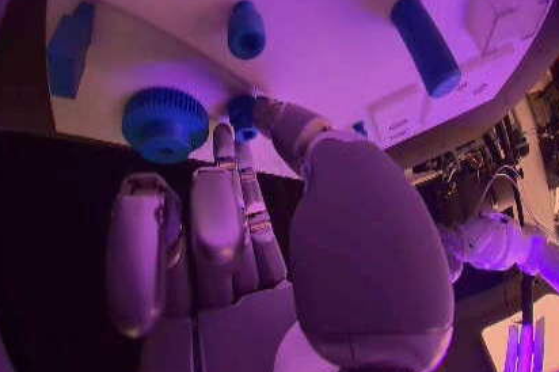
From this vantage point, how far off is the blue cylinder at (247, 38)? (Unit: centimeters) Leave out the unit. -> 5.3
